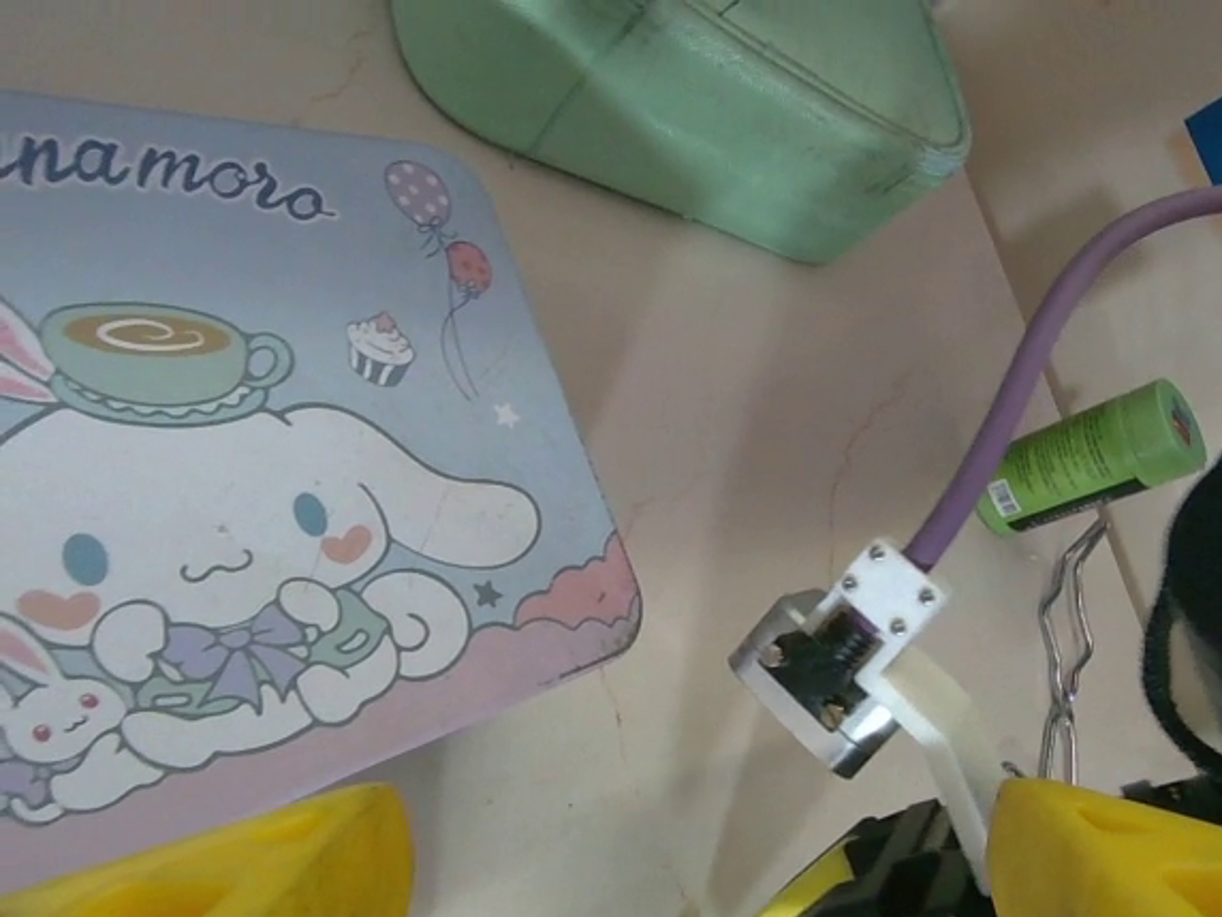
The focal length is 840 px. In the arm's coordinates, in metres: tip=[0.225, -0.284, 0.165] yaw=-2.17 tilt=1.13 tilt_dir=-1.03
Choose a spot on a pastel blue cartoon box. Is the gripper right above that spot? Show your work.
Pastel blue cartoon box: at (306, 524)
Going straight down, the gripper lands at: (411, 869)
Error right in the picture ≈ -0.031 m
Error up in the picture ≈ 0.055 m
Picture right, in the arm's axes = (cos(yaw), sin(yaw)) = (cos(-2.17), sin(-2.17)) = (-0.564, -0.826)
Picture up, in the arm's axes = (-sin(yaw), cos(yaw)) = (0.826, -0.564)
Move = error right × picture right + error up × picture up = -0.031 × (-0.564, -0.826) + 0.055 × (0.826, -0.564) = (0.063, -0.005) m
Target = tip + move = (0.225, -0.284) + (0.063, -0.005) = (0.288, -0.289) m
Distance to move = √(0.063² + (-0.005)²) = 0.063 m
Lined up (within 0.02 m)? 0.063 ≥ 0.02, so no
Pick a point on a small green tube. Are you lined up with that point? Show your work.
Small green tube: at (1133, 443)
Going straight down, the gripper lands at: (411, 869)
Error right in the picture ≈ 0.321 m
Error up in the picture ≈ 0.205 m
Picture right, in the arm's axes = (cos(yaw), sin(yaw)) = (cos(-2.17), sin(-2.17)) = (-0.564, -0.826)
Picture up, in the arm's axes = (-sin(yaw), cos(yaw)) = (0.826, -0.564)
Move = error right × picture right + error up × picture up = 0.321 × (-0.564, -0.826) + 0.205 × (0.826, -0.564) = (-0.012, -0.381) m
Target = tip + move = (0.225, -0.284) + (-0.012, -0.381) = (0.213, -0.665) m
Distance to move = √((-0.012)² + (-0.381)²) = 0.381 m
Lined up (within 0.02 m)? 0.381 ≥ 0.02, so no
